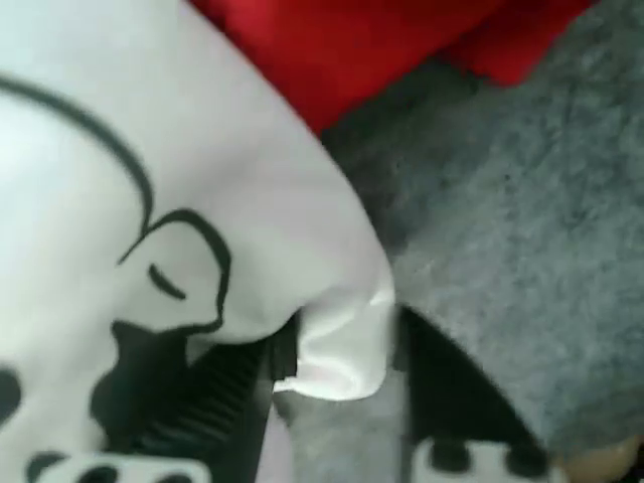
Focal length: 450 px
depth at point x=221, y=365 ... 0.142 metres
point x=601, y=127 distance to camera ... 0.131 metres
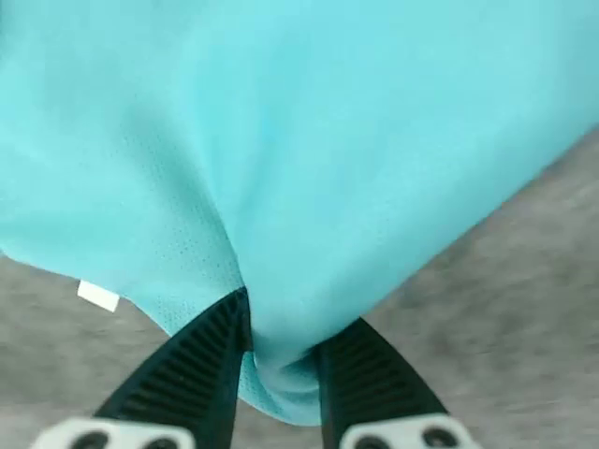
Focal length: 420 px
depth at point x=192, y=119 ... 0.129 metres
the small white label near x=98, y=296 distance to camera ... 0.175 metres
